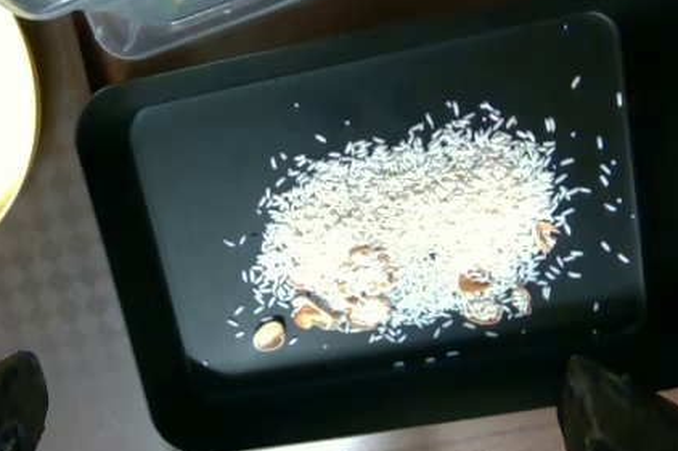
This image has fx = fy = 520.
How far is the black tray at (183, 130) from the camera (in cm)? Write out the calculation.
Real size ≈ 19.5 cm
Opposite edges: (376, 30), (461, 417)
Size in the image = √((461 − 376)² + (417 − 30)²) = 396 px
Distance from the camera = focal length × real size ÷ size in the image = 520 × 19.5 ÷ 396 = 25.6 cm
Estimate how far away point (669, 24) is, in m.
0.22
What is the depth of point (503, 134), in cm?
25.7
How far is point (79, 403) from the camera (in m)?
0.30
